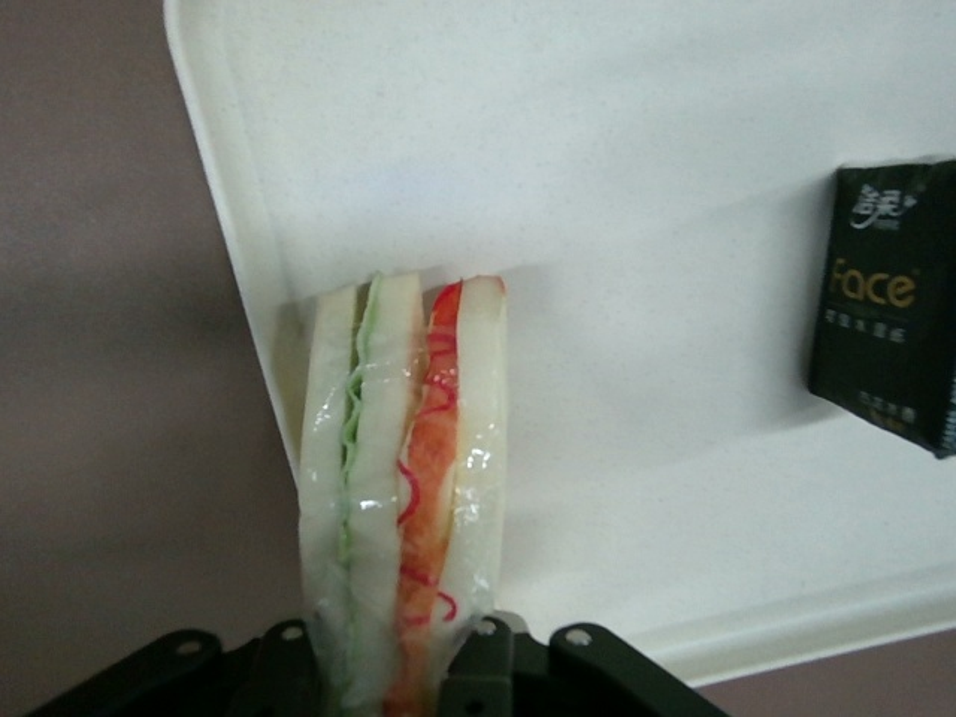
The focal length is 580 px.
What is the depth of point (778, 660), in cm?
22.1
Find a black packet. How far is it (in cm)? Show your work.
Pixel: (886, 300)
Edge pixels: (881, 166), (881, 427)
Span in pixels = 427 - 166 = 261 px
Real span ≈ 7.4 cm
Depth = focal length * real span / span in pixels = 580 * 7.4 / 261 = 16.4 cm
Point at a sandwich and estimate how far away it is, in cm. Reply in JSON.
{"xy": [402, 493], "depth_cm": 11.5}
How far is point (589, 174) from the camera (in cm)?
17.7
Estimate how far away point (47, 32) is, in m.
0.156
